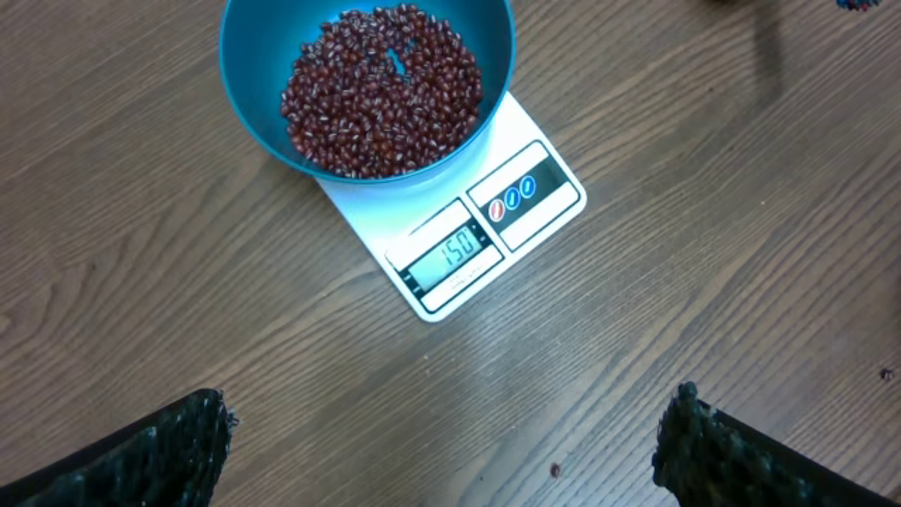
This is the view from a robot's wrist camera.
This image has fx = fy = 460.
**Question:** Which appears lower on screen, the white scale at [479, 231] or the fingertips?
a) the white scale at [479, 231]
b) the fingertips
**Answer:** b

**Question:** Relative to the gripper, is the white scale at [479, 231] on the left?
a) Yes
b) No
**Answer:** b

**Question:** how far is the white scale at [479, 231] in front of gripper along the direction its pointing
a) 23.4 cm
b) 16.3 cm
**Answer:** a

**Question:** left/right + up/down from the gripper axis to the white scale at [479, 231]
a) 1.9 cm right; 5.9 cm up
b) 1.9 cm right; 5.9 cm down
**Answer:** b

